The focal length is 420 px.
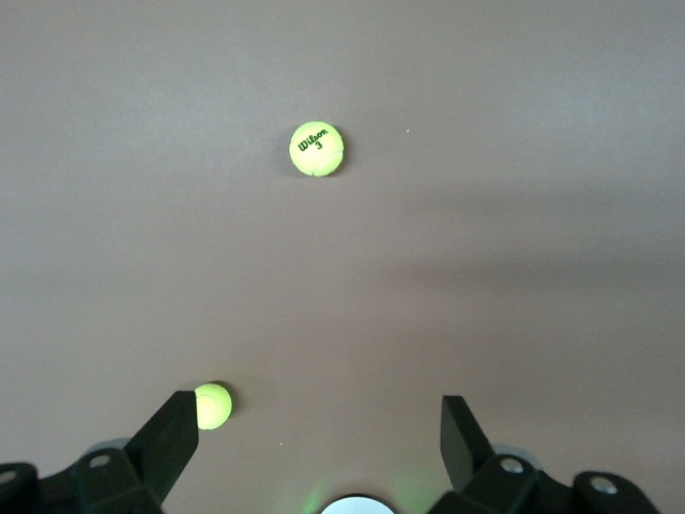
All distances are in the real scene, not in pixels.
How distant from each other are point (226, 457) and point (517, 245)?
0.580 metres

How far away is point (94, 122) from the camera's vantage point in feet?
1.866

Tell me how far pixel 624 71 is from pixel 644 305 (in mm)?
328

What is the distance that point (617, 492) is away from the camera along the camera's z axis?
0.094m

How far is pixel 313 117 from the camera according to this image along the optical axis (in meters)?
0.556

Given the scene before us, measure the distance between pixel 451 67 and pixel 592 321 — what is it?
41.8 cm

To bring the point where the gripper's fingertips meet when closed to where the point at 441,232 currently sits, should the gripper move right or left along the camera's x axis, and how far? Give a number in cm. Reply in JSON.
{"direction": "right", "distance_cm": 14.6}

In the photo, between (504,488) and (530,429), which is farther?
(530,429)

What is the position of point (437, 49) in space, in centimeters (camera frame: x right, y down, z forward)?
(11.7, -27.2, 52.9)

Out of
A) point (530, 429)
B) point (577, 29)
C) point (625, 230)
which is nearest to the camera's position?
point (577, 29)

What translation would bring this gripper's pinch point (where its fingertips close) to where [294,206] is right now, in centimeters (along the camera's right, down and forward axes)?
(-6.2, -14.1, 42.3)

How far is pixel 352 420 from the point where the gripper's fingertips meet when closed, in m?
0.541

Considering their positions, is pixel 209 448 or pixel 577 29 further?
pixel 209 448

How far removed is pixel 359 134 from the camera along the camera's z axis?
559mm

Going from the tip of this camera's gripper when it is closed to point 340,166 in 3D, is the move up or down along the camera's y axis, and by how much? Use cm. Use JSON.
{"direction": "up", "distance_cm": 19.3}

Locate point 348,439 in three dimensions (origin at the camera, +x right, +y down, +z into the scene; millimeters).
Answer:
(4, 292, 679)

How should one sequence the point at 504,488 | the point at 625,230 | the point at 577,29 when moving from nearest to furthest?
the point at 504,488 < the point at 577,29 < the point at 625,230

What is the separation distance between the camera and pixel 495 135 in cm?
55.3

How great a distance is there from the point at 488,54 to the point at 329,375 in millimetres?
506

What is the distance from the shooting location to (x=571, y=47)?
0.523 metres

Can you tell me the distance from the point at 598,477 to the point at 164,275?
0.616 m

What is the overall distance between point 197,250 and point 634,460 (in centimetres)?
76.8

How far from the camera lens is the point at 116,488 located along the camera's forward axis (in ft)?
0.326

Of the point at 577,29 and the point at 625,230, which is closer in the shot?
the point at 577,29

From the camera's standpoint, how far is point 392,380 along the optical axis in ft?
2.128

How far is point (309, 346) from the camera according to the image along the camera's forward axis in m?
0.640

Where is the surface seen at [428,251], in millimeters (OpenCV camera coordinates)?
(119, -15, 595)
